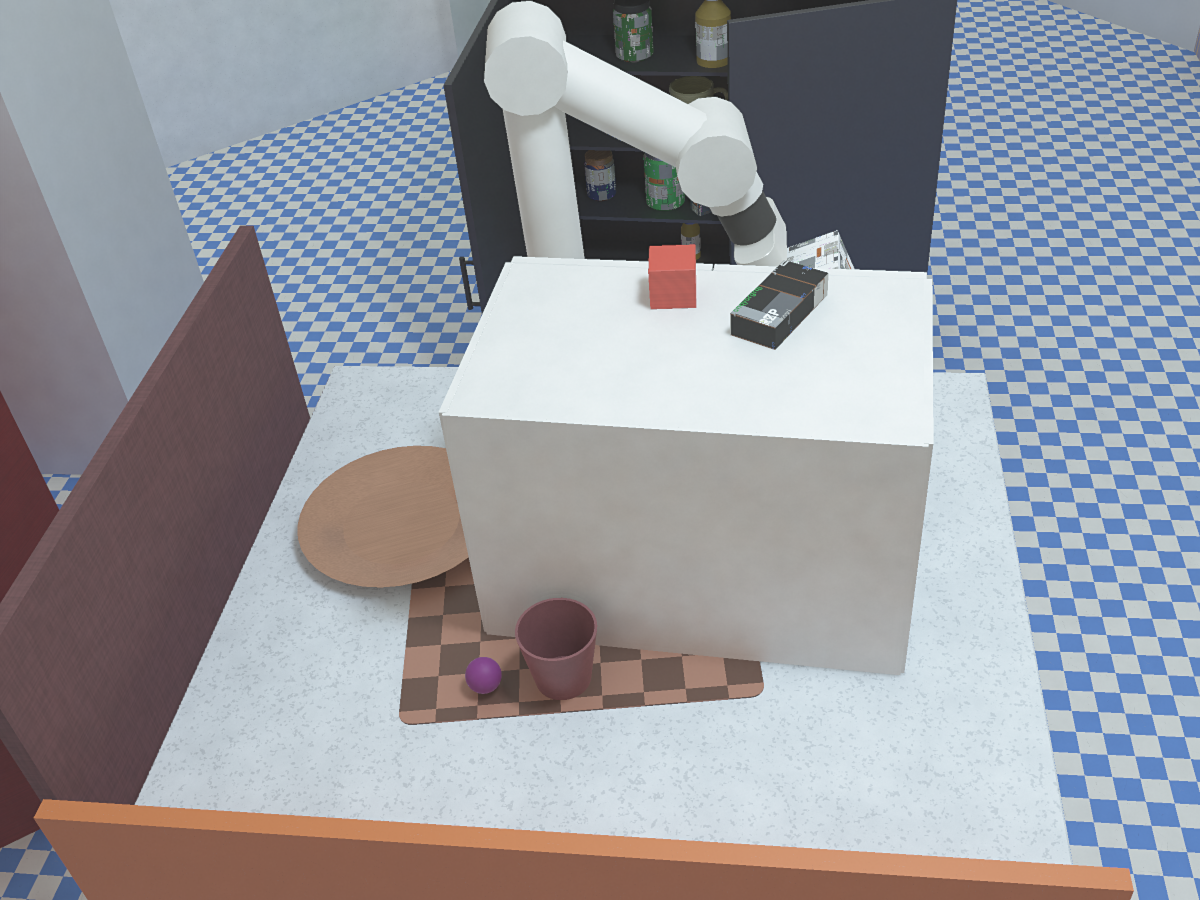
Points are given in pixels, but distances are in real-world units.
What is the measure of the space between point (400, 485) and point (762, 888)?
767 millimetres

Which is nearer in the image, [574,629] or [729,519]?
[729,519]

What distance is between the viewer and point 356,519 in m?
1.60

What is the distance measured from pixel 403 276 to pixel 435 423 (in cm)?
150.8

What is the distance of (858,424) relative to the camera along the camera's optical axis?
3.844ft

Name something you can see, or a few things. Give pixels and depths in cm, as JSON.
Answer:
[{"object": "cube", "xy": [672, 277], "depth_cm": 131.0}, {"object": "ball", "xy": [483, 675], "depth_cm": 135.3}]

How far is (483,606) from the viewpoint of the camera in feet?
4.63

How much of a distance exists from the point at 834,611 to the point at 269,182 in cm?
275.6

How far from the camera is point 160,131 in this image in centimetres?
366.2

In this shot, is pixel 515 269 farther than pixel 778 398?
Yes

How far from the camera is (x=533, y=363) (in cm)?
128.3

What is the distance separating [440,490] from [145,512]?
36.5cm

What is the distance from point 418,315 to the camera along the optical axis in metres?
3.04

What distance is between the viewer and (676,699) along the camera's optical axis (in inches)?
53.25

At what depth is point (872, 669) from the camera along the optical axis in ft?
4.45

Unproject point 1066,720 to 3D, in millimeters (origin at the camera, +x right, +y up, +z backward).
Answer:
(749, -434, -2019)

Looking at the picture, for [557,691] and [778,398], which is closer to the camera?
[778,398]

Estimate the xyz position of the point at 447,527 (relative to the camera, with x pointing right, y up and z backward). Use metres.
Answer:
(-0.191, -0.097, -1.577)
